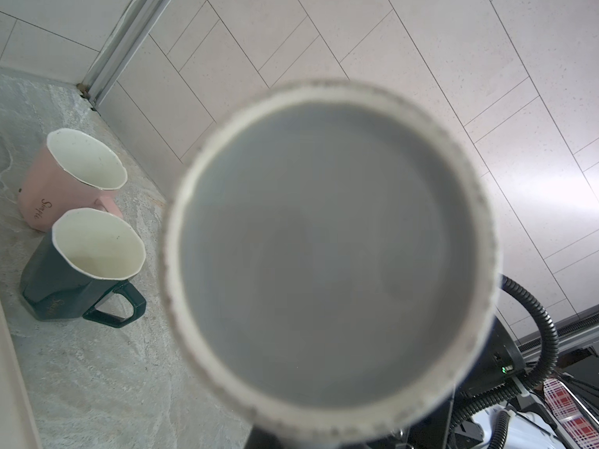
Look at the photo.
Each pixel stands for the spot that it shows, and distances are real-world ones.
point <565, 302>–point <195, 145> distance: 0.885 metres
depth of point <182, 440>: 0.321 metres
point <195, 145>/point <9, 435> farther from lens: Point <195, 145>
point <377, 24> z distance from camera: 0.501 metres
